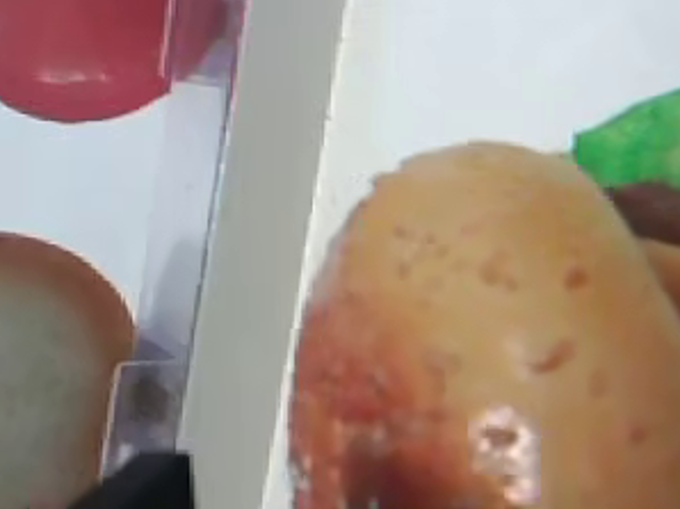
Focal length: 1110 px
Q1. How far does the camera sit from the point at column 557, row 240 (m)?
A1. 0.110 metres

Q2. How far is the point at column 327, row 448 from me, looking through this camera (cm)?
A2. 12.9 centimetres

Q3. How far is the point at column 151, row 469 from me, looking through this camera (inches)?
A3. 4.5 inches

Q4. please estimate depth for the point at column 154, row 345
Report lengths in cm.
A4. 31.1 centimetres

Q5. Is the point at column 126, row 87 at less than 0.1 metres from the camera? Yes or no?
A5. No

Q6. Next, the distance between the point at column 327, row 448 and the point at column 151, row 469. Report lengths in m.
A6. 0.023 metres

